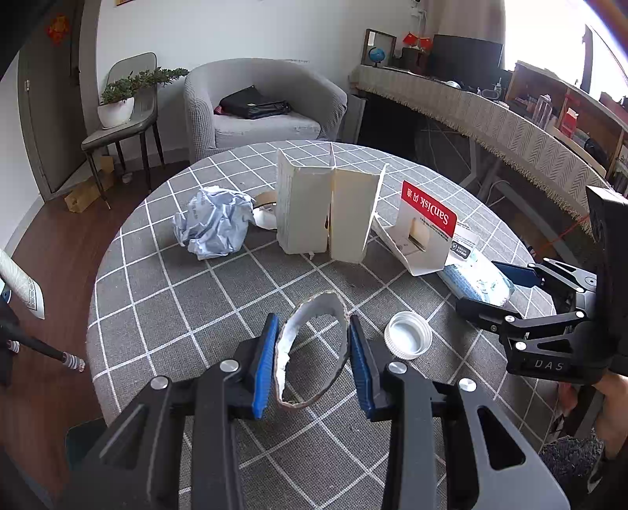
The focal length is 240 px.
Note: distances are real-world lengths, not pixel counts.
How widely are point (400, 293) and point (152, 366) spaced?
17.2 cm

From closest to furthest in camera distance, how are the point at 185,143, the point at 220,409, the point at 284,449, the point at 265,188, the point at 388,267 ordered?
1. the point at 220,409
2. the point at 284,449
3. the point at 388,267
4. the point at 265,188
5. the point at 185,143

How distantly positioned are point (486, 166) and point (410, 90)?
52.2cm

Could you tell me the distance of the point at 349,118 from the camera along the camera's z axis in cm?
139.0

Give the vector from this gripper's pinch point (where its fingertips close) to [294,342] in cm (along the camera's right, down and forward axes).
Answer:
(-1.0, 1.3, 0.3)

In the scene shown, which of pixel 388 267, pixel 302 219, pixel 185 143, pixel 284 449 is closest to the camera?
pixel 284 449

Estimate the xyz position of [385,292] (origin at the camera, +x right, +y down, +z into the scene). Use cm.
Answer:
(5.3, 2.3, 16.7)

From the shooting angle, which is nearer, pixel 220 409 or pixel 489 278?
pixel 220 409

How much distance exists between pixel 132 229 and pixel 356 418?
233mm

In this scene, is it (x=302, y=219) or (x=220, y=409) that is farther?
(x=302, y=219)

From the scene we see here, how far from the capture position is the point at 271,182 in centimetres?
25.4

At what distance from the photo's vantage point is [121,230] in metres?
0.17

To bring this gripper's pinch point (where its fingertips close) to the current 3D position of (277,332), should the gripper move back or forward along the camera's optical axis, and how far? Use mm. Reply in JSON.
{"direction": "back", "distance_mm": 20}

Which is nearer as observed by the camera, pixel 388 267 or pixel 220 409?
pixel 220 409

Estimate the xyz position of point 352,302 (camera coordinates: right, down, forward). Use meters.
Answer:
(0.027, 0.028, 0.158)

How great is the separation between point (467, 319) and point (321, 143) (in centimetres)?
33.1

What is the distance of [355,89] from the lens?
52.08 inches

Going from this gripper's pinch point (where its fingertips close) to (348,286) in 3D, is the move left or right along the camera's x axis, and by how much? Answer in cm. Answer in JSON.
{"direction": "right", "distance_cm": 2.6}

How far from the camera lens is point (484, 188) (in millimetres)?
917

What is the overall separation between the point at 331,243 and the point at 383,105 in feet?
4.93

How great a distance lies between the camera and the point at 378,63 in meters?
1.17

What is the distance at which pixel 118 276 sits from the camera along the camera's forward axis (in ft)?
0.47

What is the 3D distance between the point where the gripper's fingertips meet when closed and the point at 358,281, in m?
0.06

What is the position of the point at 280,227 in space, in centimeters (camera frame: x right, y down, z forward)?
(-2.3, -2.4, 17.5)

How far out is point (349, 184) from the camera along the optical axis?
13.4cm

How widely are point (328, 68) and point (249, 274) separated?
1.64 metres

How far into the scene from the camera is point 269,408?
10.5cm
